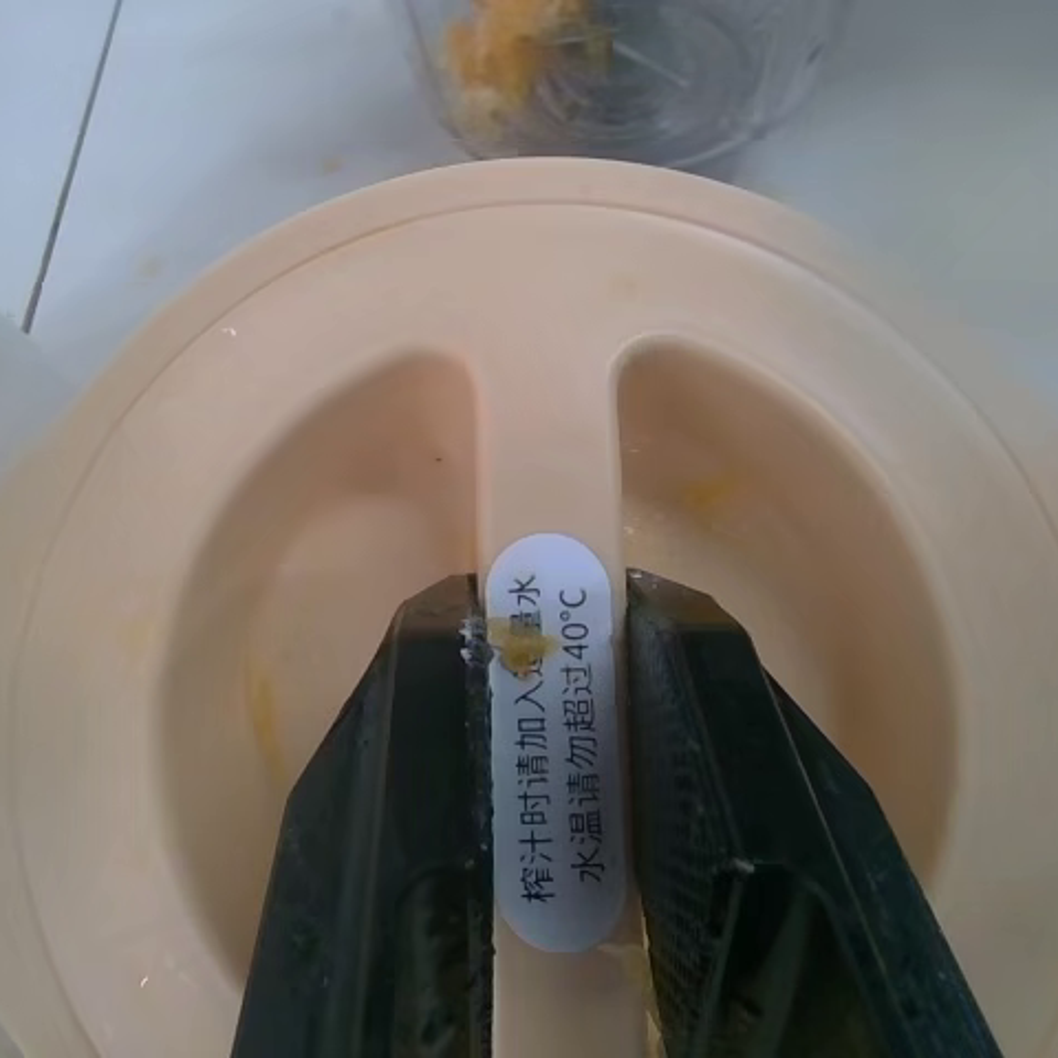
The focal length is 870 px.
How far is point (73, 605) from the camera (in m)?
0.100
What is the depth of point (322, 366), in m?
0.108
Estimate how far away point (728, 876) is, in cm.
6.0
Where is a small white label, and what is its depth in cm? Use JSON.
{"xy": [556, 750], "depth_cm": 8.4}
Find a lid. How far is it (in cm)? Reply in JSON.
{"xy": [461, 362], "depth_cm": 10.5}
